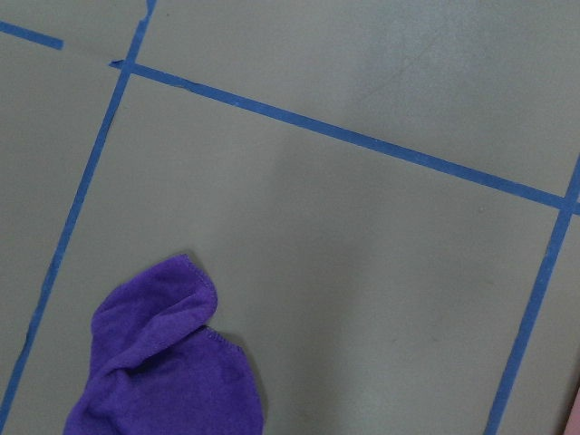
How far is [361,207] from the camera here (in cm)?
35.7

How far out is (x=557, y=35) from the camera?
343mm

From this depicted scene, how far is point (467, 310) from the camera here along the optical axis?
34.1 cm

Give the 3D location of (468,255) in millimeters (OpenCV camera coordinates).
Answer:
(145, 32, 343)

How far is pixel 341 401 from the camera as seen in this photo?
0.35m

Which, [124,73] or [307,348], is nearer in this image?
[307,348]

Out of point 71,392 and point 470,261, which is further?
point 71,392

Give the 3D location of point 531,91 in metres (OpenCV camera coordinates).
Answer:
(0.197, -0.103, 0.343)

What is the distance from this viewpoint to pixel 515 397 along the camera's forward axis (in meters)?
0.33

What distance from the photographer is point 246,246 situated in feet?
1.21

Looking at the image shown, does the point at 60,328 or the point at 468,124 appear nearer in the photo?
the point at 468,124

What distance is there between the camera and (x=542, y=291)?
13.16 inches

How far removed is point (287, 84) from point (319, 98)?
0.03m

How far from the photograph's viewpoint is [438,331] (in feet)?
1.12

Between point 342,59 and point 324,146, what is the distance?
0.08 metres

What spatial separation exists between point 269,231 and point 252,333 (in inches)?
3.52

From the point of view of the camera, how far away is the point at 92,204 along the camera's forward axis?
39.0 cm

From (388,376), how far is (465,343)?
68mm

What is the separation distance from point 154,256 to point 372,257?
19.5 centimetres

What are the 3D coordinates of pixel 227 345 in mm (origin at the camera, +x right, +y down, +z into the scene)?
(-54, 111, 359)

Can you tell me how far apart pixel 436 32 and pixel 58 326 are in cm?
42.8
